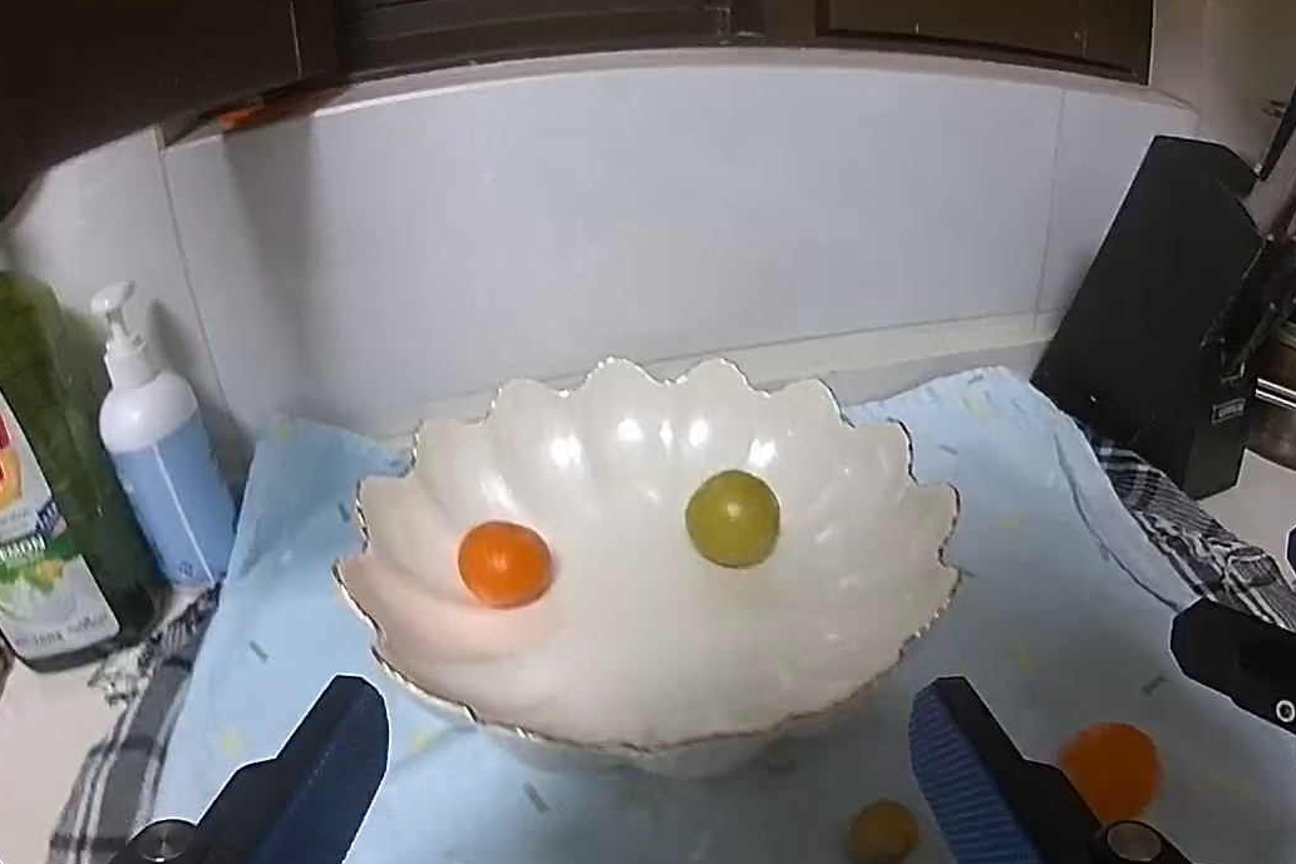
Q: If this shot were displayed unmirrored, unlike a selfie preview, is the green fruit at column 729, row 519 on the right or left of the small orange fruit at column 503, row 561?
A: right
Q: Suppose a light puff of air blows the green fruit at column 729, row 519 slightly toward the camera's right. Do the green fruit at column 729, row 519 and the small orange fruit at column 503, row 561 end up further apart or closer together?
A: further apart
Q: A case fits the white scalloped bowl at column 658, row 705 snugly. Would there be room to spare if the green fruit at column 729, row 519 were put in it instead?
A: yes
